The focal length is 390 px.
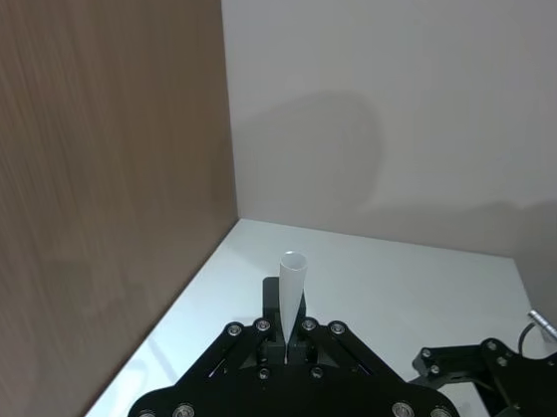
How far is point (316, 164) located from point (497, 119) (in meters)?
0.293

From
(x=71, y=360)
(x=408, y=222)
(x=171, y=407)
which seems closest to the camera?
(x=171, y=407)

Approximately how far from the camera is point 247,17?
0.614m

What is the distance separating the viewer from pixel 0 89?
294 millimetres

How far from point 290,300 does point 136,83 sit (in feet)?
1.259

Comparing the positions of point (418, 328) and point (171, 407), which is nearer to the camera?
point (171, 407)

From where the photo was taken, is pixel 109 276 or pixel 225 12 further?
pixel 225 12

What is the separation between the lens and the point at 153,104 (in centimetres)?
48.9

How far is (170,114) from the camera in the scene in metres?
0.530

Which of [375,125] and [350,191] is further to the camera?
[350,191]

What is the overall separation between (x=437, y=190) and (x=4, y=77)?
62.2 centimetres

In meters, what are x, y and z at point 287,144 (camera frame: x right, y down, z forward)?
(0.016, -0.116, 0.712)

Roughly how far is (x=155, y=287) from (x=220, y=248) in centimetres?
20.0

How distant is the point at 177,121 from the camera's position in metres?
0.549

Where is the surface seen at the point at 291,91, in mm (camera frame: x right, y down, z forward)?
(22, -198, 657)

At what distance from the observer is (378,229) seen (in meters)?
0.750

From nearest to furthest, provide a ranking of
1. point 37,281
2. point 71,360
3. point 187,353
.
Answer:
point 37,281
point 71,360
point 187,353

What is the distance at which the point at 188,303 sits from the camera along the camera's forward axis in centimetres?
60.5

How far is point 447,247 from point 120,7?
25.38 inches

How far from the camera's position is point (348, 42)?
0.590 m

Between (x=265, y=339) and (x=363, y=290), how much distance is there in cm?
50.2

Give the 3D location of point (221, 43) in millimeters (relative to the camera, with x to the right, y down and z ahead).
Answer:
(-94, -273, 640)

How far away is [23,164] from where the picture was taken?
32.2 centimetres
